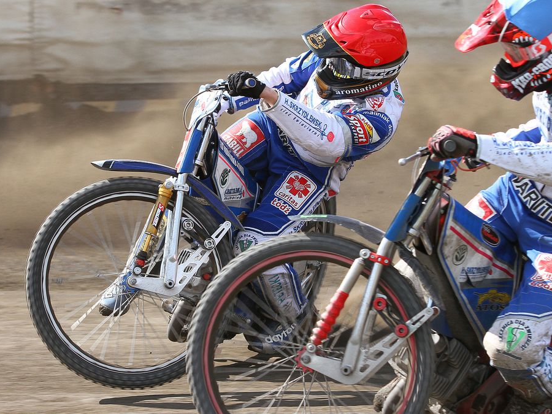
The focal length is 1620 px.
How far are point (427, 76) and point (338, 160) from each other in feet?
36.9

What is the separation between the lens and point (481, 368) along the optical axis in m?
6.88

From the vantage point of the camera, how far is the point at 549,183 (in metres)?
5.86

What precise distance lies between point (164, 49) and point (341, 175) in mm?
11310

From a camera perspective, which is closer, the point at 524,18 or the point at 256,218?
the point at 524,18

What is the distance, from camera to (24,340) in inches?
369

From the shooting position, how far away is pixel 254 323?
24.8 ft

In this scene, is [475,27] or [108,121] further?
[108,121]

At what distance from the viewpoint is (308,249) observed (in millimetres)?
6159

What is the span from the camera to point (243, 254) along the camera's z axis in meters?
6.16

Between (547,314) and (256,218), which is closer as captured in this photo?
(547,314)

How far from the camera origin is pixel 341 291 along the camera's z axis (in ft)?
20.0

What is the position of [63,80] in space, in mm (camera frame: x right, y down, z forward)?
(-2511, -1500, 19206)

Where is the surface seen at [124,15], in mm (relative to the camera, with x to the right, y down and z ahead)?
(-1916, -2416, 20508)

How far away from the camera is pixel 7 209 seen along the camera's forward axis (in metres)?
15.0

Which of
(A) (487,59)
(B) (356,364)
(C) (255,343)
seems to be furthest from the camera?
(A) (487,59)

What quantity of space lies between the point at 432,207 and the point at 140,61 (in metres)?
13.8

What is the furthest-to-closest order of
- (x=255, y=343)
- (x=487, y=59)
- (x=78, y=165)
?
(x=487, y=59), (x=78, y=165), (x=255, y=343)

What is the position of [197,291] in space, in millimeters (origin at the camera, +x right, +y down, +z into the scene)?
(-400, 429, 8228)

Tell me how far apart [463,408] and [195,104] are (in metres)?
2.38

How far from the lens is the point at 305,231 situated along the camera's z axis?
32.2ft

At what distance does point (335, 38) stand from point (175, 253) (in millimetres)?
1462

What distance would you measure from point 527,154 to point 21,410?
8.97 feet
